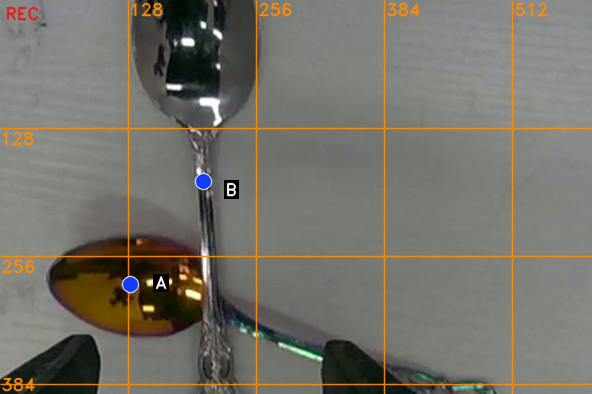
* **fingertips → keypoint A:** 5.4 cm.
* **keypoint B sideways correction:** 0.4 cm to the left.
